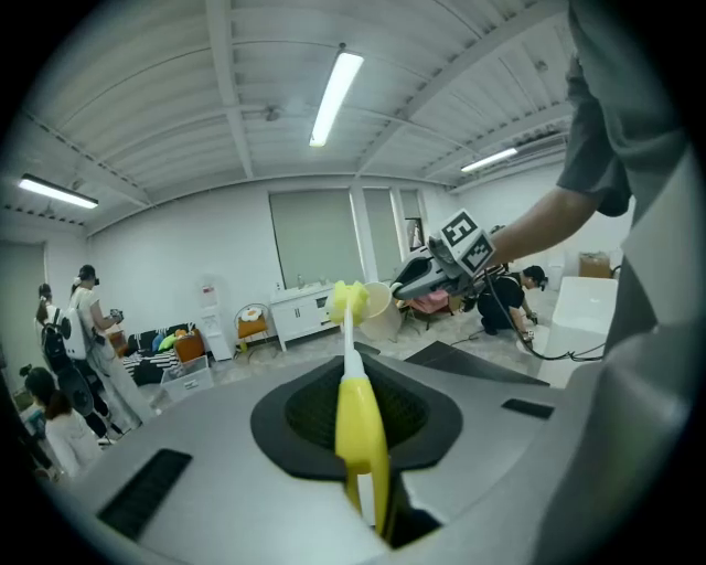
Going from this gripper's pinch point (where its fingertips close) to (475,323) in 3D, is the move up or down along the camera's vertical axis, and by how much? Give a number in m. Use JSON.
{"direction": "down", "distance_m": 0.611}

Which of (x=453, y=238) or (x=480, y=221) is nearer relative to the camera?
(x=453, y=238)

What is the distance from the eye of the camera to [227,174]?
197.6cm

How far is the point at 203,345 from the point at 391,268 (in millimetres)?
3864

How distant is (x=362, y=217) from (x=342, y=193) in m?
0.63

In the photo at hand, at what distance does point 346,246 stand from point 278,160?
1.90 meters

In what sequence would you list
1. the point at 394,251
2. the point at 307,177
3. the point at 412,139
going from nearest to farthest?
the point at 412,139, the point at 307,177, the point at 394,251

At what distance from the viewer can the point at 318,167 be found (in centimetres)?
252.2

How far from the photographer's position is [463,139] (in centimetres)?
203.3

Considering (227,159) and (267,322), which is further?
(267,322)

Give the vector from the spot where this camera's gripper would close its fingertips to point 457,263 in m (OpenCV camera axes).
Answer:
(0.164, -0.075, 0.132)

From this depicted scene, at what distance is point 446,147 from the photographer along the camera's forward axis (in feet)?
7.76

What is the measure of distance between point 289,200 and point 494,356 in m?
3.64

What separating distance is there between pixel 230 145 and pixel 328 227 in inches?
79.59

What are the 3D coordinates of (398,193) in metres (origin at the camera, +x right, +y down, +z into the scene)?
(1.075, -1.884, 3.463)

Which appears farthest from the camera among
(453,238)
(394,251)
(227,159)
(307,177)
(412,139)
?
(394,251)

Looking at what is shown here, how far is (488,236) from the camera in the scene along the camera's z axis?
0.20m

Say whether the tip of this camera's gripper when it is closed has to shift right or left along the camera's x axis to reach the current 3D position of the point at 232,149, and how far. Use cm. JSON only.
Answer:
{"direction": "left", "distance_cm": 155.9}

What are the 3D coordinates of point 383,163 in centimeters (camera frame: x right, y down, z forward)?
(63.9, -225.6, 291.7)

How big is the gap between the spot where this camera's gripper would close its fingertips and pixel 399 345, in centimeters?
208.8

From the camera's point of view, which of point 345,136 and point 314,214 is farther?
point 314,214

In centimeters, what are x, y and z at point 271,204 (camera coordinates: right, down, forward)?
(-136.9, -124.4, 258.0)

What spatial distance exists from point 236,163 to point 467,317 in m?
4.17

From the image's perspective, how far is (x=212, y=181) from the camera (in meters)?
1.90

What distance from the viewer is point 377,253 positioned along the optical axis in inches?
134.97

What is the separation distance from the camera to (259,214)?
2.42m

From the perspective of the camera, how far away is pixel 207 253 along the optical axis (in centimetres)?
211.1
